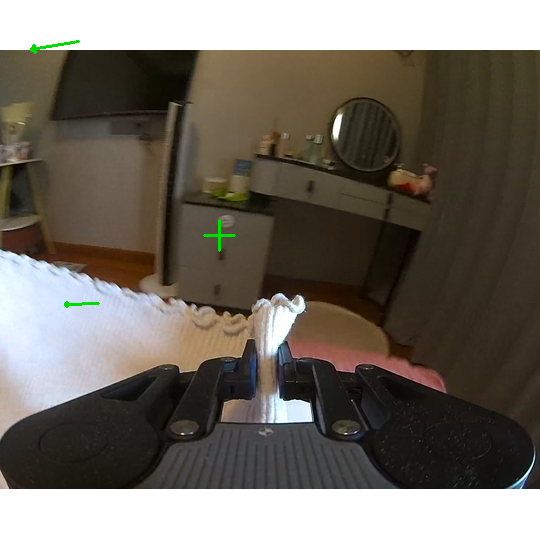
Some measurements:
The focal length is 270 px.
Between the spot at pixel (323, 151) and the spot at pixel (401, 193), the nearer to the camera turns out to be the spot at pixel (401, 193).
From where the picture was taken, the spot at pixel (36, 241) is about 1.45 m away.
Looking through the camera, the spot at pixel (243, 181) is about 1.40 m away.
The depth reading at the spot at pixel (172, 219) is 1.33 m.
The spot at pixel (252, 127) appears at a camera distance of 1.35 m.
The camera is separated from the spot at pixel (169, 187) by 1.25 m.
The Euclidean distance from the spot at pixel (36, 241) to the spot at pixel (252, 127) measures 1.71 m.
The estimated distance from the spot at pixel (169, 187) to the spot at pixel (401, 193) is 1.14 m.
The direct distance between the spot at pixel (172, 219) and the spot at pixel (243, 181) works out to 0.42 m.
